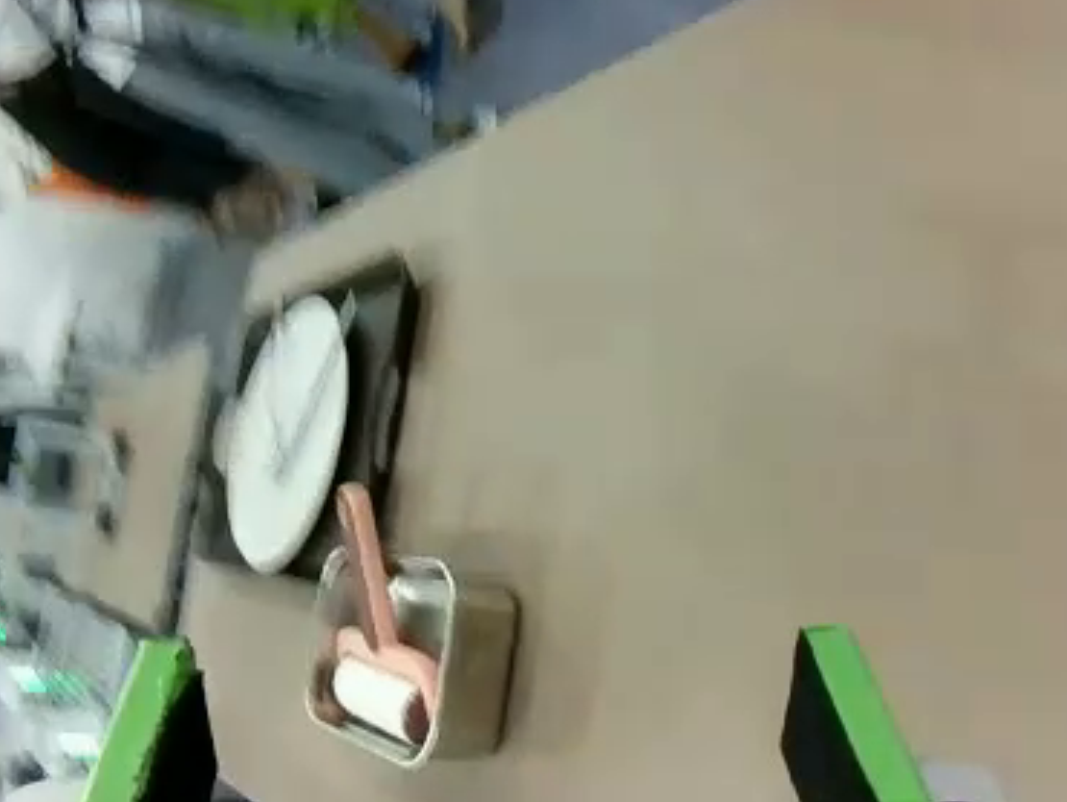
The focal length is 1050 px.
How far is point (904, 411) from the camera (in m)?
0.440
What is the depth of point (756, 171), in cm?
55.9
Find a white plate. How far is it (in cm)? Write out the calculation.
Pixel: (292, 405)
Endpoints: (258, 568), (316, 297)
Span in the image = √((316 − 258)² + (568 − 297)²) = 277 px
True span ≈ 26.3 cm
Depth = focal length × true span / span in the image = 1050 × 26.3 / 277 = 99.7 cm
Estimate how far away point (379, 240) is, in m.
0.955
